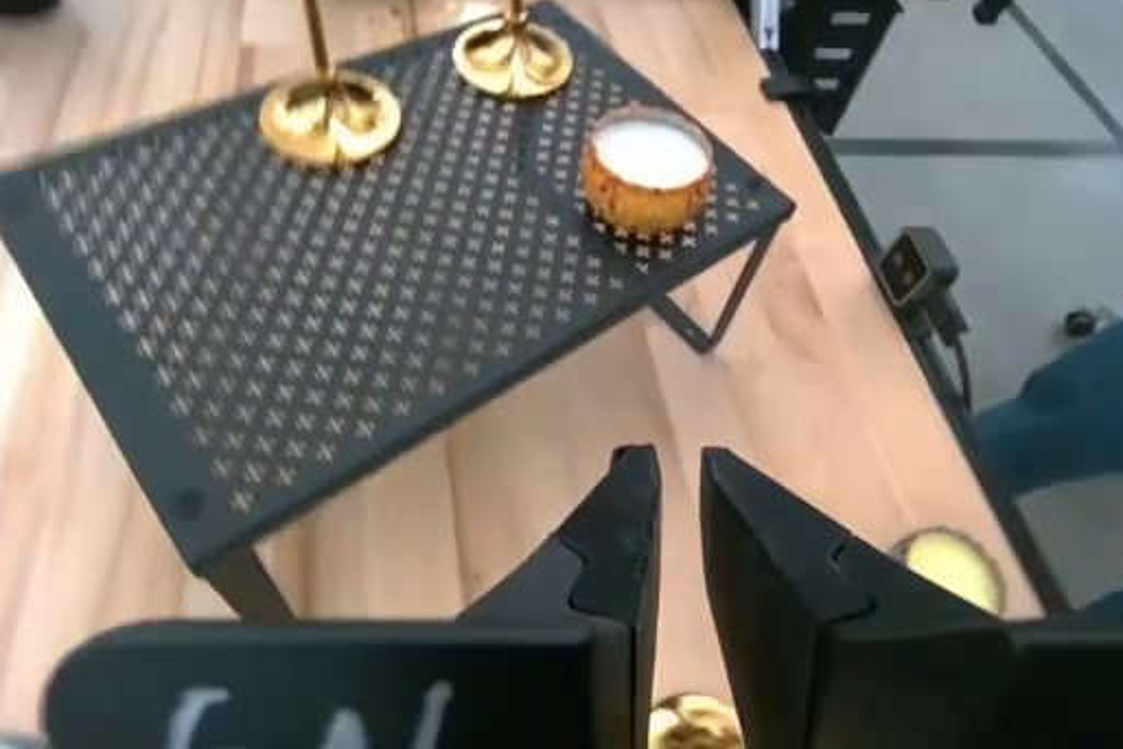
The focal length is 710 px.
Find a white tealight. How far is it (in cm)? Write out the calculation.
Position in the image: (653, 156)
Edges: (598, 153), (705, 153)
Size in the image = 705 - 598 = 107 px
True size ≈ 5.2 cm
Distance from the camera = focal length * true size / size in the image = 710 * 5.2 / 107 = 34.5 cm
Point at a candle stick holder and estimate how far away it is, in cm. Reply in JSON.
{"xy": [513, 58], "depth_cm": 39.7}
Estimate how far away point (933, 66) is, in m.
2.54
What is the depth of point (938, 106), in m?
2.40
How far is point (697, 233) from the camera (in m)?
0.36
